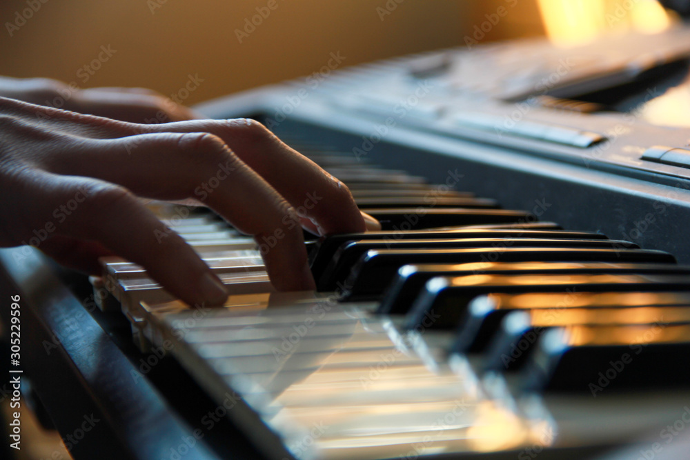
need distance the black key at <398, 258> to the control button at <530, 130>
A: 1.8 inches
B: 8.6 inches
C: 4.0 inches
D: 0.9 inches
C
